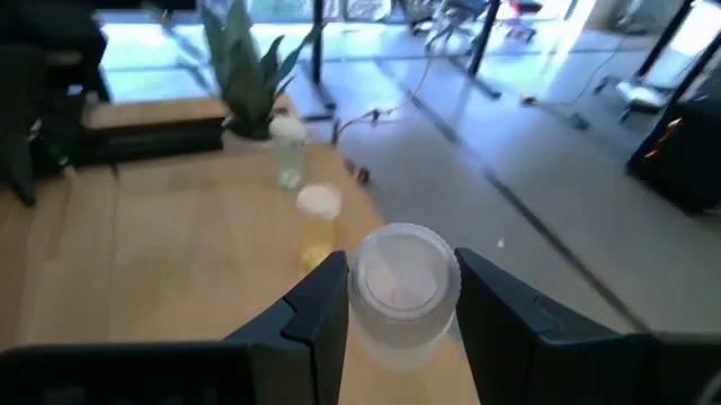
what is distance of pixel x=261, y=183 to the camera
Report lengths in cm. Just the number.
32
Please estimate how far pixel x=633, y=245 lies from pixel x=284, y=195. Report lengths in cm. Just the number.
207
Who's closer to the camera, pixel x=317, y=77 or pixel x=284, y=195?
pixel x=284, y=195
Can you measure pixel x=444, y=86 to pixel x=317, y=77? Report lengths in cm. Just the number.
100
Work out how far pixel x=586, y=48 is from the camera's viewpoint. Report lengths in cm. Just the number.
399
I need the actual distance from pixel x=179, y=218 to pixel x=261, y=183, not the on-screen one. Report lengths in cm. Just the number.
7
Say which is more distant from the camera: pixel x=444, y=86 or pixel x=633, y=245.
pixel x=444, y=86
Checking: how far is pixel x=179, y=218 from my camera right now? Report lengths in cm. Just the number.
28
